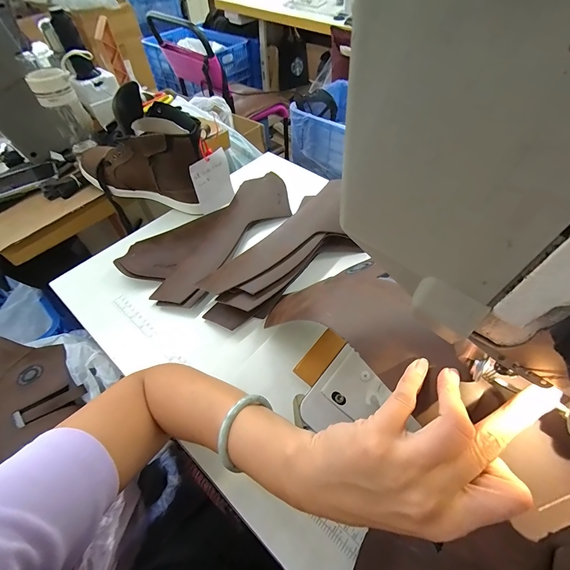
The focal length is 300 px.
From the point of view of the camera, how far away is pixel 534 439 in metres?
0.182

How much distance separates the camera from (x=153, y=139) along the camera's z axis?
1.441ft

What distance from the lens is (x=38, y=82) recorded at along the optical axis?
51.7 centimetres

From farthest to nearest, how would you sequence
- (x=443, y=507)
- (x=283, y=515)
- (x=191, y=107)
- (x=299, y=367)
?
1. (x=191, y=107)
2. (x=299, y=367)
3. (x=283, y=515)
4. (x=443, y=507)

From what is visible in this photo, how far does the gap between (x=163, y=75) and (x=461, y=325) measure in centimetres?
209.2

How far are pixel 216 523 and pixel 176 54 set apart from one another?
5.413 ft

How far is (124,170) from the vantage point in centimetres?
53.5

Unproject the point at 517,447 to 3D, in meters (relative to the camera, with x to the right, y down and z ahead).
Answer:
(0.143, 0.100, 0.183)

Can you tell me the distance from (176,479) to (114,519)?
9.6cm

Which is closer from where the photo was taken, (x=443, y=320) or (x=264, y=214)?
(x=443, y=320)

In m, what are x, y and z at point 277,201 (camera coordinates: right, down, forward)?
(-0.014, -0.158, 0.567)

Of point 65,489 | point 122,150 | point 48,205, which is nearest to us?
point 65,489

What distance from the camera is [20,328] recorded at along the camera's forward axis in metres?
0.733

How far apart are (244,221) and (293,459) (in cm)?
42.3

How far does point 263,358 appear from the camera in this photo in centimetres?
41.3

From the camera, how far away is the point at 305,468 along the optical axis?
0.191m

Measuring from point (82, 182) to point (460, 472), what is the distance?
2.413 ft

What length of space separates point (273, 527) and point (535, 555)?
0.237 m

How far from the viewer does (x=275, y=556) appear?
0.296m

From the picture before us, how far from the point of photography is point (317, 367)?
39.5 centimetres

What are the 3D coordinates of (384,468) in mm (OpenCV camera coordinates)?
(53, 97, 158)

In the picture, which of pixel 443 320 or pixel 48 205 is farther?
pixel 48 205

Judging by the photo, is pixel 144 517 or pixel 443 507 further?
pixel 144 517
